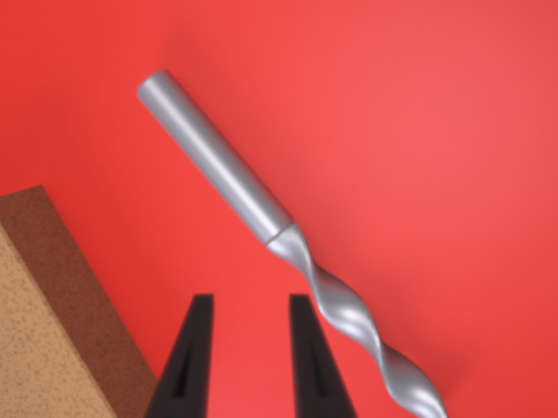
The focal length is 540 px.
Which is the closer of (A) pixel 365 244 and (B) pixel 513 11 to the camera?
(B) pixel 513 11

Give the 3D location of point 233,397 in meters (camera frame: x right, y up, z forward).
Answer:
(-0.015, -0.063, 0.179)

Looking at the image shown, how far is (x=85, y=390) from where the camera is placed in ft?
0.526

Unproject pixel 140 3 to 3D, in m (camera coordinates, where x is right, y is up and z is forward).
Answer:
(-0.040, 0.060, 0.157)

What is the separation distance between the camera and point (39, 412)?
167 millimetres

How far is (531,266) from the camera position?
0.484 feet

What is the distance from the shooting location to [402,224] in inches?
6.03

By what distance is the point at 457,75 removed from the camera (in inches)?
5.56

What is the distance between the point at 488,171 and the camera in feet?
0.475

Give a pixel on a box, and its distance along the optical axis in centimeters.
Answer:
[15,320], 16.1 centimeters

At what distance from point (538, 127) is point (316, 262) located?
0.069 meters

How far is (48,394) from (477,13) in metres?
0.163

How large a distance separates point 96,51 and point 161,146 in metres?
0.035

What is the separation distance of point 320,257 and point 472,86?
0.206 feet

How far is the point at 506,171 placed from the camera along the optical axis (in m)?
0.144

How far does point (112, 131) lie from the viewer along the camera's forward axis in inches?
6.62
